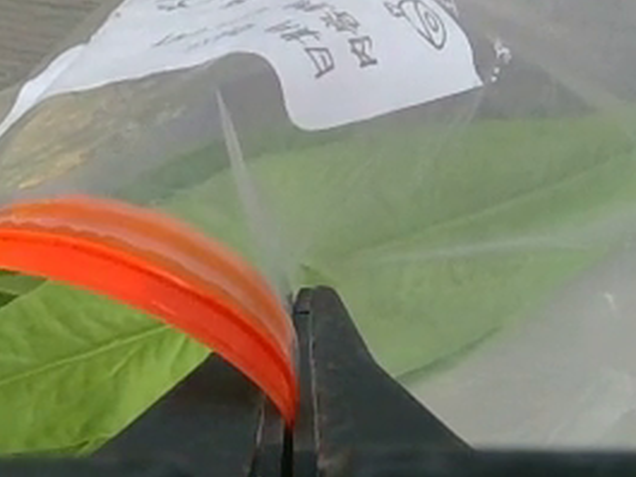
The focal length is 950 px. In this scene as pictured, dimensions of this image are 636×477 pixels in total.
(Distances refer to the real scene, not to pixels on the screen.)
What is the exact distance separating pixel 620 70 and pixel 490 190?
0.06m

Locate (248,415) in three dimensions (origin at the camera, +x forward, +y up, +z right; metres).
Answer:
(0.093, -0.017, -0.007)

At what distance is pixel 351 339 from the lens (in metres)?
0.12

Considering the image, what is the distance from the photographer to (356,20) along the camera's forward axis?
32.9cm

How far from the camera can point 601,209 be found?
1.085 ft

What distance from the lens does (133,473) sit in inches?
1.53

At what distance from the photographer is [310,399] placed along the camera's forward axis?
98 mm

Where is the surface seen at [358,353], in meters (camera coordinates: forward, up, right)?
(0.113, -0.014, 0.005)

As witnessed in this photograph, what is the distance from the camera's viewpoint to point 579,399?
0.34 metres

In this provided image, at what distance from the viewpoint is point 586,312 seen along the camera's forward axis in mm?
339

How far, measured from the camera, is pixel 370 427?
8.9cm

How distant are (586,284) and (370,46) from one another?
0.373ft

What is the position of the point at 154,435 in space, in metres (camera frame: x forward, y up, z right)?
(0.088, -0.018, -0.015)

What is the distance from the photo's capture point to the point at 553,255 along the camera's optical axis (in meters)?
0.33
